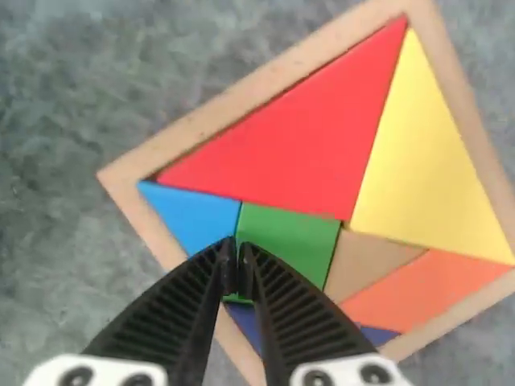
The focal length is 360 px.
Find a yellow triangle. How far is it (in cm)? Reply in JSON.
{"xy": [422, 197], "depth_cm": 12.8}
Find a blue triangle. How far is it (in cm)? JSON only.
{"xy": [199, 219], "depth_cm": 12.2}
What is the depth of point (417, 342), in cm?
14.0
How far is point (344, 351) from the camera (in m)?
0.080
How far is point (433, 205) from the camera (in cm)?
12.8
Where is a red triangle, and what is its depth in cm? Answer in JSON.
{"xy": [295, 156], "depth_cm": 12.2}
